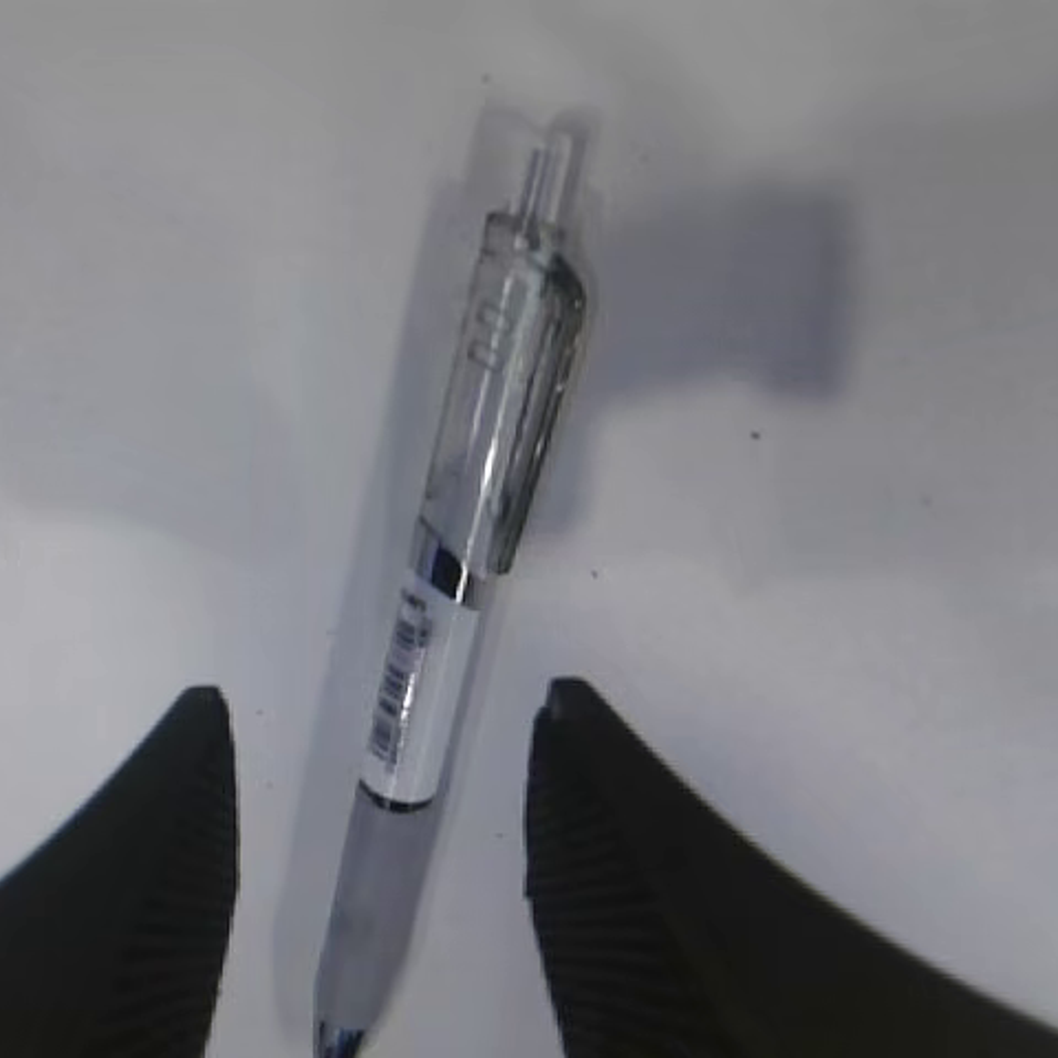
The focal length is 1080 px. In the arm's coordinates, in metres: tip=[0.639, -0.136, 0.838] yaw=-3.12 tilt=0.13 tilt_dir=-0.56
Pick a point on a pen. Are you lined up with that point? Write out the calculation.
Pen: pixel (523, 318)
Spot straight below the gripper: (394, 585)
Offset right in the image ≈ 0.017 m
Offset up in the image ≈ 0.038 m
Image right, in the arm's axes = (cos(yaw), sin(yaw)) = (cos(-3.12), sin(-3.12)) = (-1.000, -0.022)
Image up, in the arm's axes = (-sin(yaw), cos(yaw)) = (0.022, -1.000)
Move = offset right · image right + offset up · image up = 0.017 · (-1.000, -0.022) + 0.038 · (0.022, -1.000) = (-0.016, -0.038) m
Goal = tip + move = (0.639, -0.136) + (-0.016, -0.038) = (0.623, -0.174) m
Distance to move = √((-0.016)² + (-0.038)²) = 0.041 m
Lined up (within 0.02 m)? 0.041 ≥ 0.02, so no
